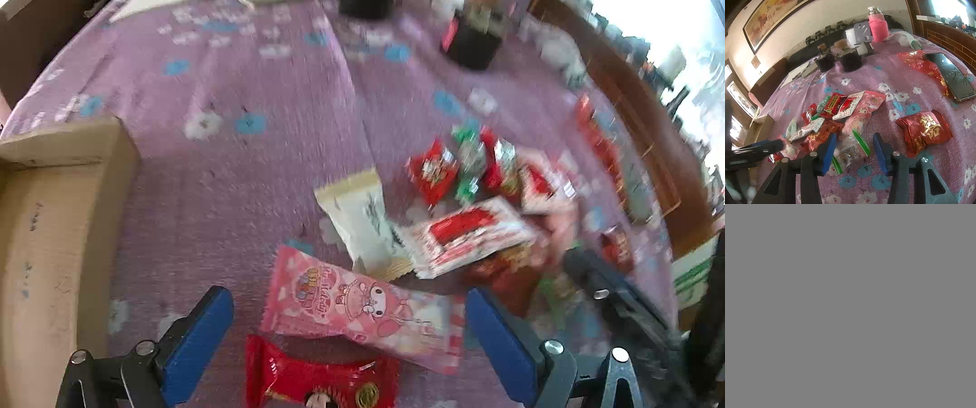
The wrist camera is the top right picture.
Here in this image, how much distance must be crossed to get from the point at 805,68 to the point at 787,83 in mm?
141

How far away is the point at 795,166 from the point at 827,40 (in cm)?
152.1

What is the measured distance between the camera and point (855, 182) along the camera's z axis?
92 millimetres

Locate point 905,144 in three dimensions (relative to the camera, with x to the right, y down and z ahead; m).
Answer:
(0.064, 0.049, 0.096)

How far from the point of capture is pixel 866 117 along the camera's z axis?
13.7 cm

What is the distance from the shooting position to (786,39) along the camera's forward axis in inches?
50.30

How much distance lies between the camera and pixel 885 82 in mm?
184

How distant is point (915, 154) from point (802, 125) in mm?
208

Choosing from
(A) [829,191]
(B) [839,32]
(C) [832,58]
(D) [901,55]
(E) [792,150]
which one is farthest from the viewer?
(B) [839,32]

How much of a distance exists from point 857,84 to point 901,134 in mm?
143

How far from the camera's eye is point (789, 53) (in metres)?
1.49

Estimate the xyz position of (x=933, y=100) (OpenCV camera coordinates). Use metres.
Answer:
(0.134, -0.005, 0.121)

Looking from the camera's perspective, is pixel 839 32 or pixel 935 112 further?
pixel 839 32

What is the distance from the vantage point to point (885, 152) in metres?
0.07

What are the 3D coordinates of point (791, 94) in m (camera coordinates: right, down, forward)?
(-0.229, -0.033, 0.340)

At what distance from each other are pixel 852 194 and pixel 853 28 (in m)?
0.41

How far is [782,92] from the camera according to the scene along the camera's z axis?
0.41m

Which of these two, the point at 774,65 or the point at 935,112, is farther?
the point at 774,65

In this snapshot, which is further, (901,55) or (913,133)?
(901,55)

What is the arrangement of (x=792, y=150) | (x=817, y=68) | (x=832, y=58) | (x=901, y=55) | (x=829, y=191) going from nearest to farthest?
(x=829, y=191) → (x=792, y=150) → (x=901, y=55) → (x=832, y=58) → (x=817, y=68)

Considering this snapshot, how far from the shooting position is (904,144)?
0.10m

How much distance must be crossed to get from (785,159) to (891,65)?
262 mm

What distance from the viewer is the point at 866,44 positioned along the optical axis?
29.2 centimetres
